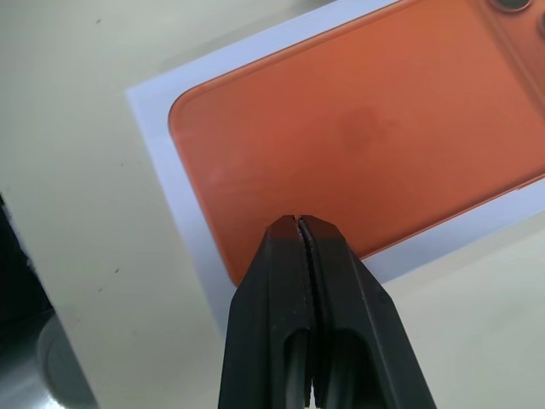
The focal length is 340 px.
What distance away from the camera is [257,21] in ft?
0.466

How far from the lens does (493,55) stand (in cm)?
11.1

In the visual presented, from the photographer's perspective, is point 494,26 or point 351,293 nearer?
point 351,293

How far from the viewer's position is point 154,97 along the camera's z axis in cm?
11.2

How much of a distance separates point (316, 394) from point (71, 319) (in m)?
0.099

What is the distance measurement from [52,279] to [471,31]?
17.3 centimetres

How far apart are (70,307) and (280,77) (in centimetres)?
11.1

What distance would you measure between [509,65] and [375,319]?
0.103 metres

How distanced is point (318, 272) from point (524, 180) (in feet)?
0.257

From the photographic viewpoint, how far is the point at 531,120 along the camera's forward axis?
105 mm

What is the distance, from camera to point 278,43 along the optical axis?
11.3cm

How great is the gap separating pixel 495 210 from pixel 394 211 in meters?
0.031

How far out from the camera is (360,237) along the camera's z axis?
0.099 m

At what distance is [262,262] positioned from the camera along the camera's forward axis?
2.83 inches

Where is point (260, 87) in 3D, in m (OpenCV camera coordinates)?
(-0.003, -0.038, 0.108)

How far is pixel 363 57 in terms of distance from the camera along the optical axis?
0.110 meters

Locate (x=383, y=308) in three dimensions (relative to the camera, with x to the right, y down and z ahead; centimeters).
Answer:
(2.2, 2.0, 6.3)

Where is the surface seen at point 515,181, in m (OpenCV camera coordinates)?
(0.075, -0.007, 0.101)

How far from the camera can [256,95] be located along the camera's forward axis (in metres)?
0.108

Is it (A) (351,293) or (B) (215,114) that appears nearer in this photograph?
(A) (351,293)
